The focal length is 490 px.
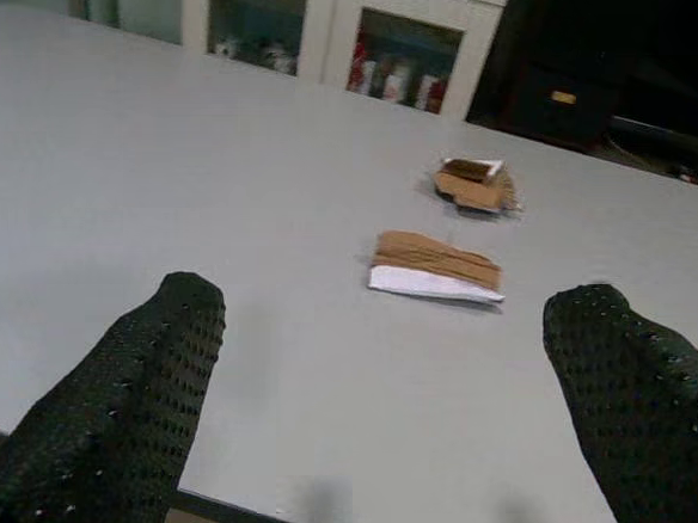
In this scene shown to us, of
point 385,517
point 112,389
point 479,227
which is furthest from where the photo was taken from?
point 479,227

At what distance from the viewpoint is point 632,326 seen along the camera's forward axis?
79mm

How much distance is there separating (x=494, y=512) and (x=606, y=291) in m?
0.16

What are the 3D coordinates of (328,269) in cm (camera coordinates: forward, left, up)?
(32.9, 1.4, -0.5)

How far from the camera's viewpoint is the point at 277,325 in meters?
0.27

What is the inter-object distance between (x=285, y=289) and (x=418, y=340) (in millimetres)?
87

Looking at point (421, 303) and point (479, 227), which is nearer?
point (421, 303)

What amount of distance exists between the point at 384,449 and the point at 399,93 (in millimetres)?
1057

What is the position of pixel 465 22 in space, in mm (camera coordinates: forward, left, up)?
(1008, -245, 505)

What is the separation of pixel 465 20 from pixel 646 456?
1.10 metres

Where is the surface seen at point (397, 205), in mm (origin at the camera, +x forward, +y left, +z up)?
(442, -44, 51)

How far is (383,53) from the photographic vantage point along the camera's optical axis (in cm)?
110.2

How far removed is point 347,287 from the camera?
0.32m

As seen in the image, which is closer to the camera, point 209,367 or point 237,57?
point 209,367

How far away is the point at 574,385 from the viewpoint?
0.09 meters

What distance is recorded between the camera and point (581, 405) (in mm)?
89

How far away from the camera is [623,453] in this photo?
76 mm

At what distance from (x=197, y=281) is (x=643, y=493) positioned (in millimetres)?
83

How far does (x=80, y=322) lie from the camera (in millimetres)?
236

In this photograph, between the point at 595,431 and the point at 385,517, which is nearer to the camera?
the point at 595,431

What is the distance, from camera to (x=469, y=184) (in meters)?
0.47

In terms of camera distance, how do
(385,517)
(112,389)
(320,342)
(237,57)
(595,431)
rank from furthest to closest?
(237,57)
(320,342)
(385,517)
(595,431)
(112,389)

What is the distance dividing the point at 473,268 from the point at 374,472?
0.583ft
